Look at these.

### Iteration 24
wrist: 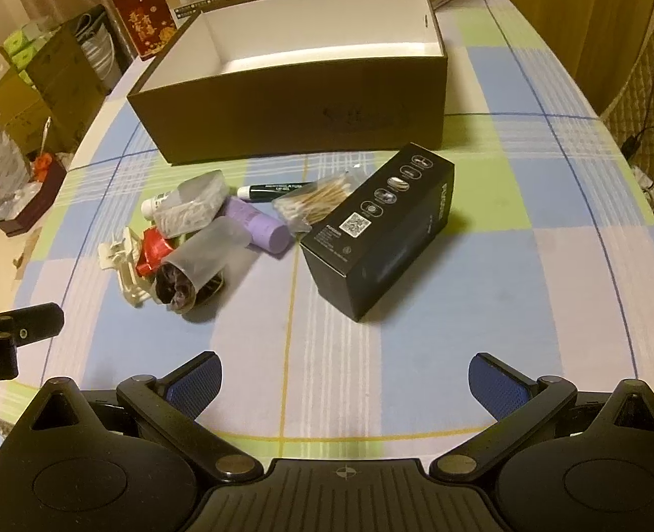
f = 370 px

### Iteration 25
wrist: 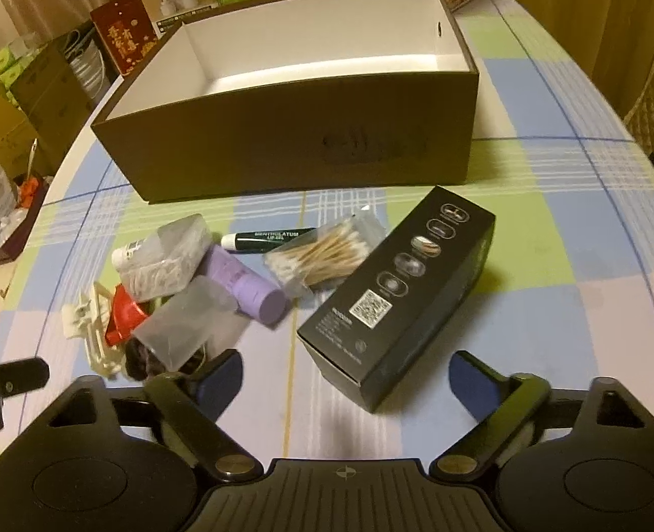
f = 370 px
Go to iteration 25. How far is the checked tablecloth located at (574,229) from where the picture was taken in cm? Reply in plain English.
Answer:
Around 27.5 cm.
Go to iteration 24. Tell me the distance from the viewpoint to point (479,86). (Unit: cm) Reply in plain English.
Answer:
Somewhere near 43.2 cm.

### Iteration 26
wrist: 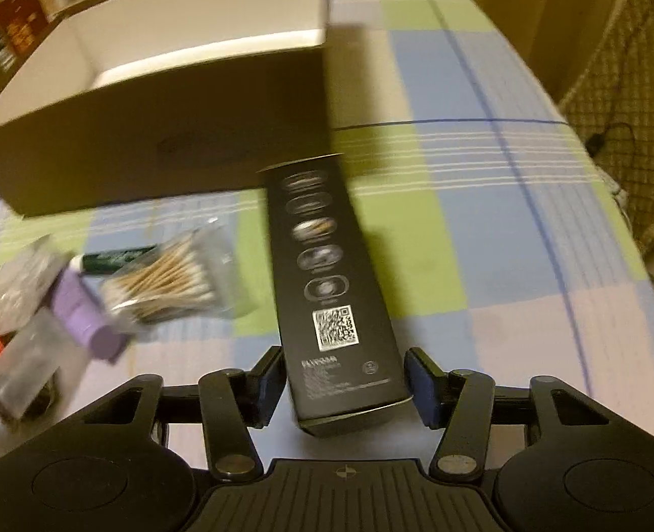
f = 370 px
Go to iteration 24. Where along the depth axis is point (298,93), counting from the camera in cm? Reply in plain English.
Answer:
It's roughly 33.9 cm from the lens.
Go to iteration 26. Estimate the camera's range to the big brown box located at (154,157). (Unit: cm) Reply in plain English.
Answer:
Approximately 24.5 cm.

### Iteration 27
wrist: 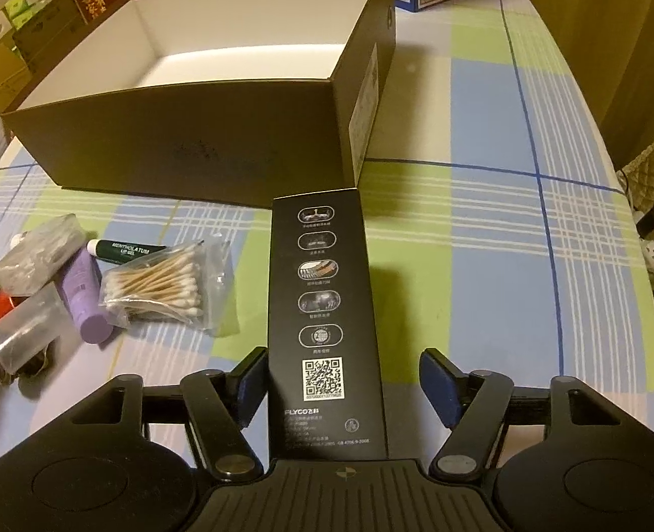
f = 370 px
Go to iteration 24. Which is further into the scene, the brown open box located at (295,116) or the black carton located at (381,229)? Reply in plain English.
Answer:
The more distant is the brown open box.
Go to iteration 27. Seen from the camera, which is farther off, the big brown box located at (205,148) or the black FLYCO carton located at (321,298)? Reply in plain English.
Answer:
I'd go with the big brown box.
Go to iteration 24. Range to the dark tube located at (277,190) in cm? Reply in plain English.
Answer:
Approximately 37.7 cm.
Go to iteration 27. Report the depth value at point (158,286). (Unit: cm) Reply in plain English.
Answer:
Its depth is about 24.1 cm.
